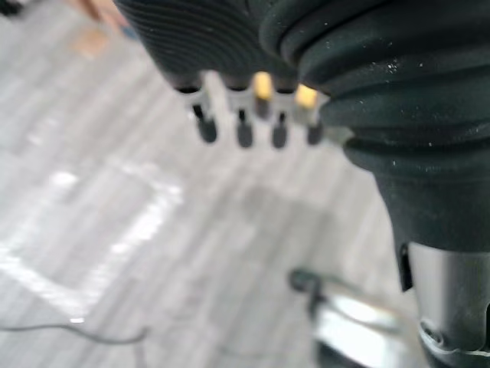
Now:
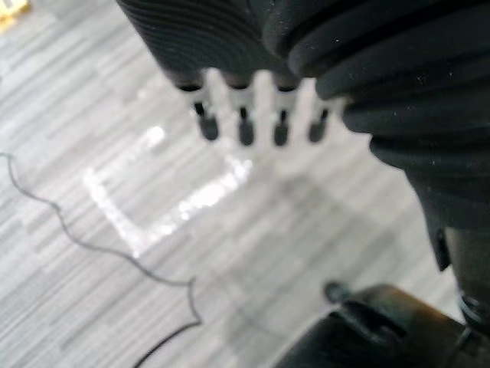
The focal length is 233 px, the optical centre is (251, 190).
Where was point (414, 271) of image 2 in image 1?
[358, 237]
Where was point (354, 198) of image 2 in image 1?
[289, 186]
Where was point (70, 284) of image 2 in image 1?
out of view
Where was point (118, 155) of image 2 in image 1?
[25, 214]
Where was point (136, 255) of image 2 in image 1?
[79, 321]
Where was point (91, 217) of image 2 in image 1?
[12, 295]
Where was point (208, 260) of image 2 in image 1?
[163, 297]
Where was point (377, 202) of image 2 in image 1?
[310, 183]
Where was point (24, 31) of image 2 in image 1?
out of view
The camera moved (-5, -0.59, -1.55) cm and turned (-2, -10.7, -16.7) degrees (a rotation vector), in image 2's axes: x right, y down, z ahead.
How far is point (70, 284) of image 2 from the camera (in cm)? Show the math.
Same point in image 1: out of view, so can't triangulate
Depth by eye ~ 65.9 cm
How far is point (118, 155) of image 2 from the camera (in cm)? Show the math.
Same point in image 1: (25, 214)
Lens distortion: small
Corrected for the turn = (25, 214) rotated by (2, 10.7, 16.7) degrees = (100, 152)
Parallax in x = 100 - 118 = -18 px
Pixels from centre = 100 - 251 = -151 px
Depth = (focal length * move right - pixels from centre * move ahead) / parallax = (233 * (-5) - (-151) * (-1.55)) / (-18) = (-1165 - 234.05) / (-18) = -1399.05 / (-18) = 77.7 cm
